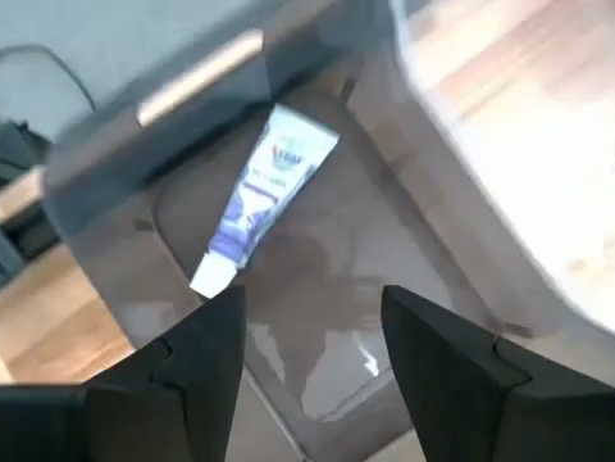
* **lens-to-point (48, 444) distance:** 0.034m
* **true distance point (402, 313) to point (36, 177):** 0.200m
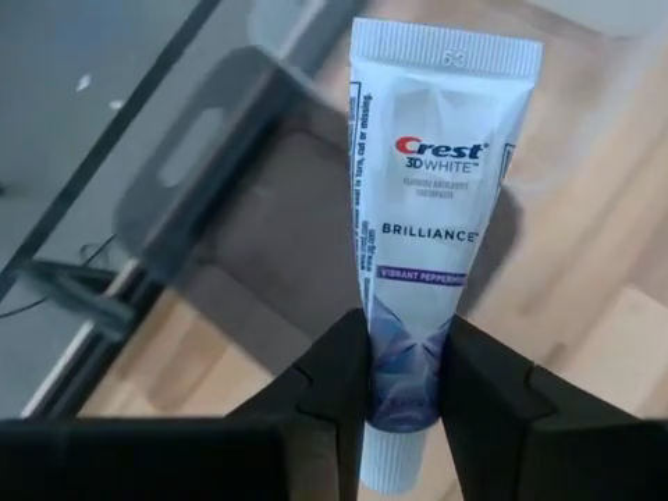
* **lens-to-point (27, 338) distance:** 1.425m
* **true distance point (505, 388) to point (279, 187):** 0.273m
